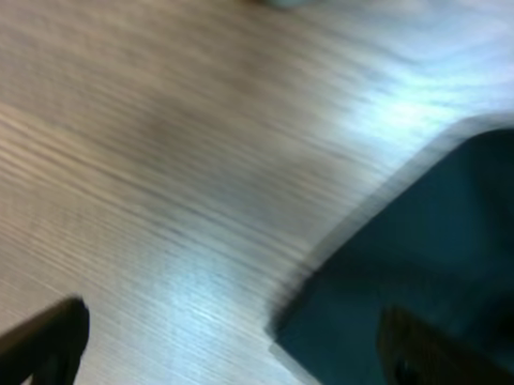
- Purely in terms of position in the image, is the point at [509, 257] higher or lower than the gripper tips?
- Higher.
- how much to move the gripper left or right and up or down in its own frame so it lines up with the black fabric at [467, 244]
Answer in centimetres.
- Right: 11.1 cm, down: 2.1 cm.
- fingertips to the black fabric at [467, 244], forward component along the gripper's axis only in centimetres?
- 6.5 cm.
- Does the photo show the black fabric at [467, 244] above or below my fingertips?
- Above.
